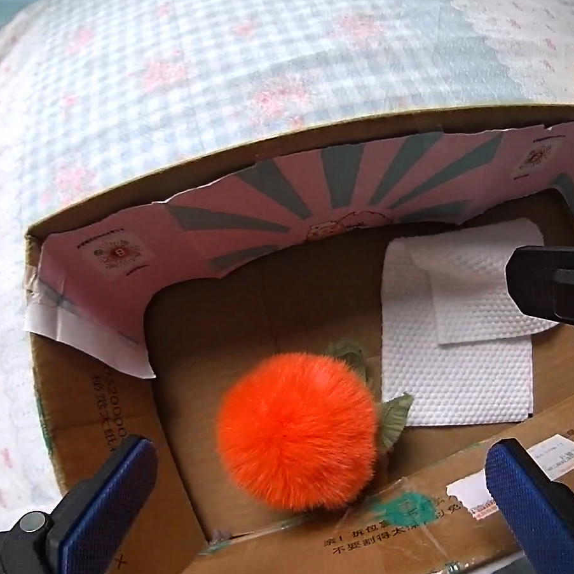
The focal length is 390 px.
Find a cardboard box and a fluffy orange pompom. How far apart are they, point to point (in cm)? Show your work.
Cardboard box: pixel (282, 569), depth ~ 14.4 cm
Fluffy orange pompom: pixel (296, 426), depth ~ 15.4 cm
Offset across the image ~ 6.4 cm
Depth offset = 15.4 - 14.4 = 1.0 cm
Total distance = sqrt(offset across the image**2 + depth offset**2) = sqrt(6.4**2 + 1.0**2) = 6.5 cm
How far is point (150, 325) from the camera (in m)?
0.219
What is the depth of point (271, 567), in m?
0.147
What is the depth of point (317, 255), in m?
0.228
